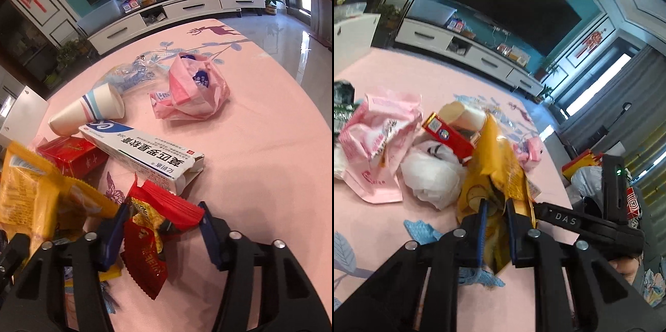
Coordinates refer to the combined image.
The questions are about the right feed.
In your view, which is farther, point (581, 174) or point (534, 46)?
point (534, 46)

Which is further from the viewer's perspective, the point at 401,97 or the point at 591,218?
the point at 401,97

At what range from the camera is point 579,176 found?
112.4cm

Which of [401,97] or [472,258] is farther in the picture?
[401,97]

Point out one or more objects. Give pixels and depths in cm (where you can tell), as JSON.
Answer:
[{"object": "white box", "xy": [336, 51]}, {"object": "red box", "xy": [448, 135], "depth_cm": 18.2}, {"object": "yellow snack bag", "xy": [499, 163], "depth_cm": 11.4}, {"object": "pink bag", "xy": [379, 143], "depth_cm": 11.2}, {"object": "blue cloth", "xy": [425, 230], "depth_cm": 14.2}]

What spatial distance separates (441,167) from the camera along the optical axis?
150 mm

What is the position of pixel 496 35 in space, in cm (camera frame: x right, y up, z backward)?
(-3.7, 164.7, -147.0)

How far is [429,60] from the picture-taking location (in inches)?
49.74

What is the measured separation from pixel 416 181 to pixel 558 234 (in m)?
0.284

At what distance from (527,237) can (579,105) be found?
10.177ft

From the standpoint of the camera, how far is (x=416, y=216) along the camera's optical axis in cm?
15.2

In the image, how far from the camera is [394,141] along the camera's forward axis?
13.0cm

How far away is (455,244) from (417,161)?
0.101 metres

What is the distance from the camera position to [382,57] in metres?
0.261

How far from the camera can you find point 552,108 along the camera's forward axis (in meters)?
2.732

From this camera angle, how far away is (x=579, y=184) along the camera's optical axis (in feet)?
3.648

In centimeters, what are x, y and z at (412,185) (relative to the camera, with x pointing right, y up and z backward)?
(-8.6, -2.0, -13.8)

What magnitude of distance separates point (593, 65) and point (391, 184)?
326.5 cm
